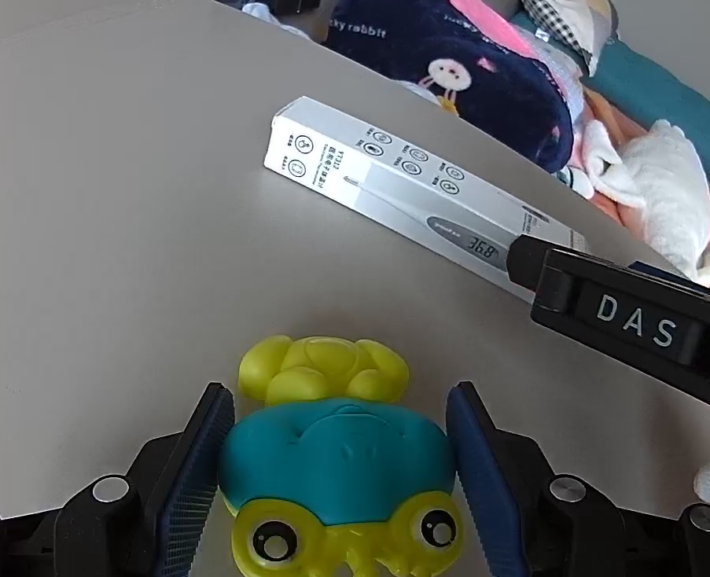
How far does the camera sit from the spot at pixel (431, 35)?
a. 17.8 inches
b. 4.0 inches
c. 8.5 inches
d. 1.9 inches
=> a.
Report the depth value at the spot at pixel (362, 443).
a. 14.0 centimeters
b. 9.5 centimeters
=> b.
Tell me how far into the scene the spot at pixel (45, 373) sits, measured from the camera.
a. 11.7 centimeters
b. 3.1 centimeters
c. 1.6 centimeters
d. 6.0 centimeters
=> a.
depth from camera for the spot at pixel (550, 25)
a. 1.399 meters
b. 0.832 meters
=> a.
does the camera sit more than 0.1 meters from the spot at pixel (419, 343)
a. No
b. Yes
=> b.
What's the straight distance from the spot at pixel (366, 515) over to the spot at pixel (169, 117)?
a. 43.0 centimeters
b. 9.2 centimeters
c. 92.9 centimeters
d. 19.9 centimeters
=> d.
